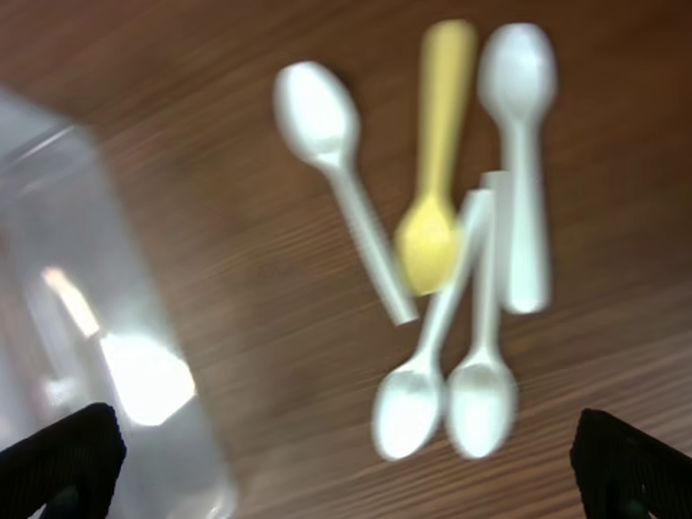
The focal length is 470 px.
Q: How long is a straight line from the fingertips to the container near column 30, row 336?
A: approximately 331 millimetres
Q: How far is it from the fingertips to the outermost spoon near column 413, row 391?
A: approximately 196 millimetres
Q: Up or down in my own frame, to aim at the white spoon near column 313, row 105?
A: up
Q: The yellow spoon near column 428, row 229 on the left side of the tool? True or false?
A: false
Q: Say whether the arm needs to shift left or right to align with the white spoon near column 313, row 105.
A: left
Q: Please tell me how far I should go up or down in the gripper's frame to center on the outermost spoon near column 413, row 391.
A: down 118 millimetres
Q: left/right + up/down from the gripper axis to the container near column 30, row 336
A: left 229 millimetres, down 119 millimetres
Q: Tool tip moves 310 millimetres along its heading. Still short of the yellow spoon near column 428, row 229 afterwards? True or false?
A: false
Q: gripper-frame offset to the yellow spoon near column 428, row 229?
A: right 47 millimetres, down 28 millimetres, forward 185 millimetres
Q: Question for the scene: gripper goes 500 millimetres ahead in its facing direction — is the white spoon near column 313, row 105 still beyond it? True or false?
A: false
